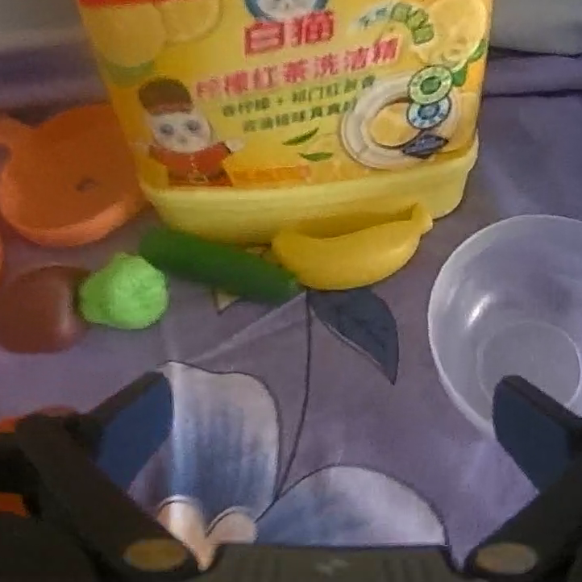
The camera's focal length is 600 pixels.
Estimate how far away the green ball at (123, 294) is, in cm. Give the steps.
Physical size ≈ 3.2 cm
Edge pixels: (123, 253), (123, 329)
Size in pixels = 329 − 253 = 76 px
Distance = focal length × physical size ÷ size in pixels = 600 × 3.2 ÷ 76 = 25.3 cm
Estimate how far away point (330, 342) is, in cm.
24.3
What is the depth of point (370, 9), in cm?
18.2
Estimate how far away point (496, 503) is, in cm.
19.7
